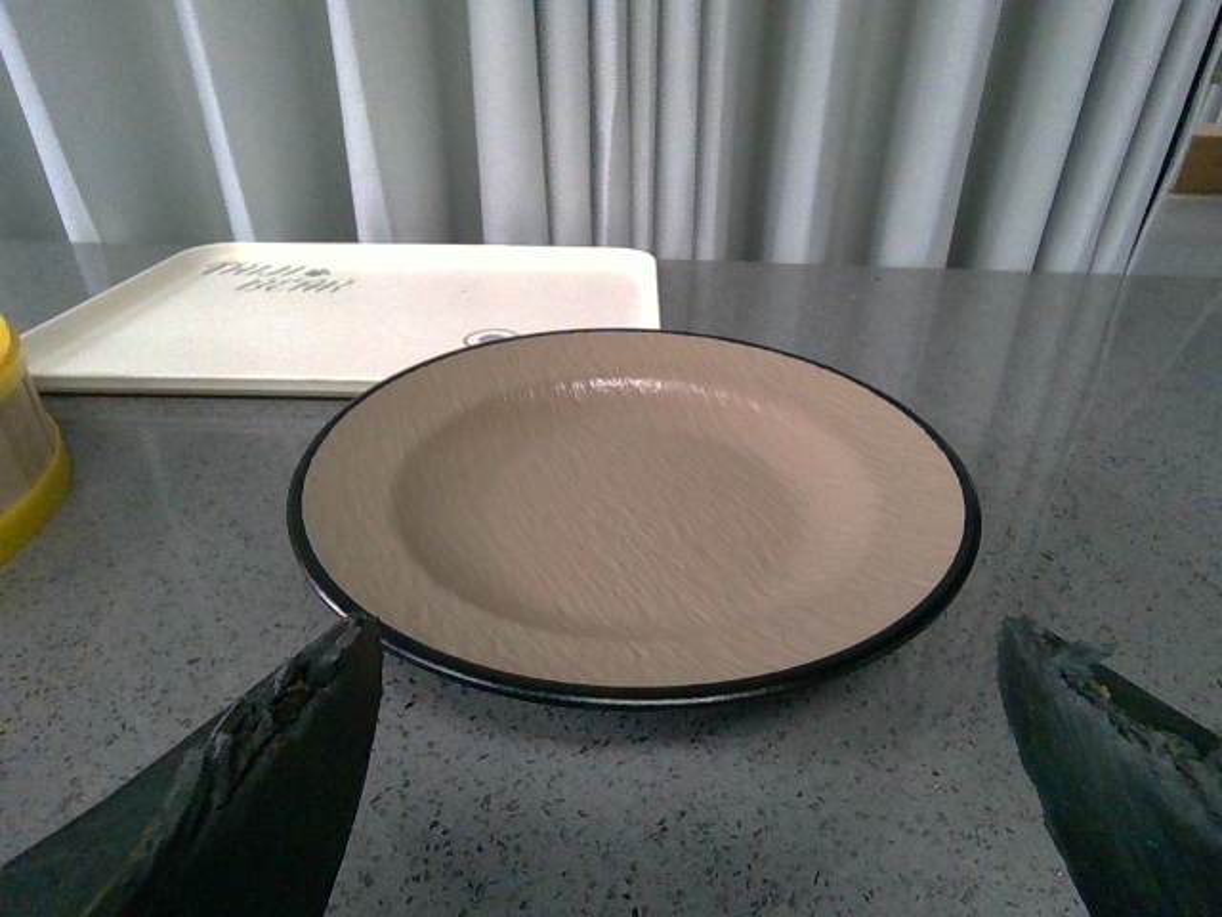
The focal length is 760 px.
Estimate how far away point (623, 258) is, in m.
0.613
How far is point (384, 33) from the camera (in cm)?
58.5
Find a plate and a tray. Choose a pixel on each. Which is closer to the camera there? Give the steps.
Plate: pixel (631, 505), depth ~ 29.3 cm
Tray: pixel (365, 316), depth ~ 52.0 cm
Comparison: 29.3 < 52.0
Closer to the camera: plate
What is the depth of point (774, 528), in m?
0.275
